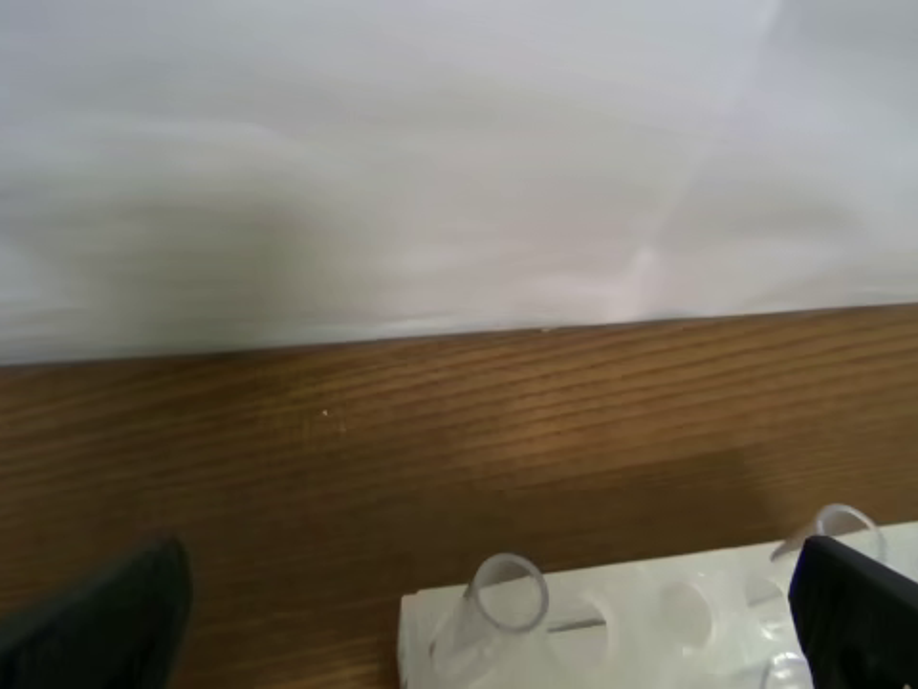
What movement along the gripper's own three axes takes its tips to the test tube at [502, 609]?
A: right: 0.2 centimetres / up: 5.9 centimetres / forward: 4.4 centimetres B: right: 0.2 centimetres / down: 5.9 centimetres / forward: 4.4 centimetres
B
